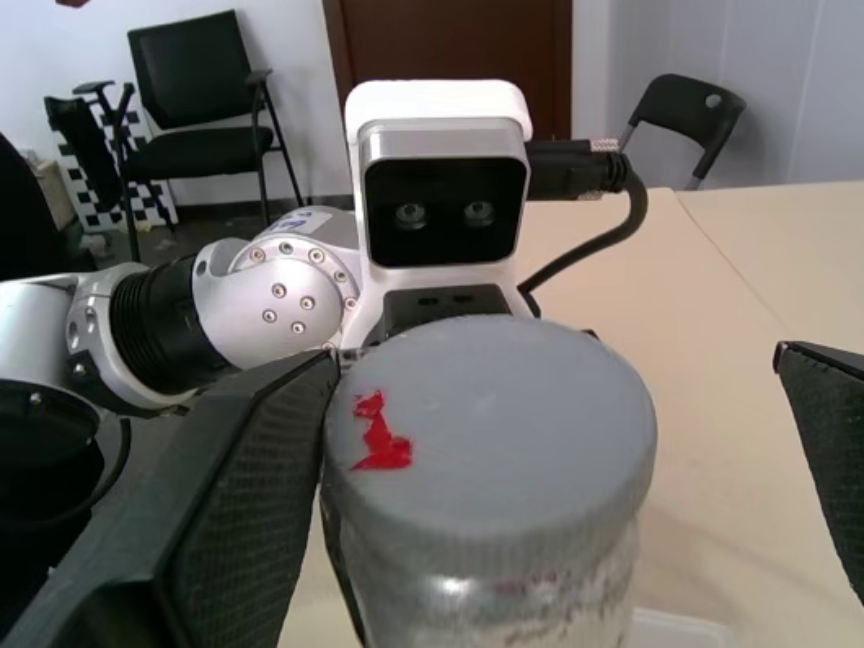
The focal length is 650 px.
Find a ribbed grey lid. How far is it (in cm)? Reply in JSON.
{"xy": [527, 421], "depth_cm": 9.1}
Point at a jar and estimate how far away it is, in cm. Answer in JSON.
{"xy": [483, 541], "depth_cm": 7.6}
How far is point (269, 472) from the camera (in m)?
0.073
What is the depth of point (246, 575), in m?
0.067
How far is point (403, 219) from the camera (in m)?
0.164
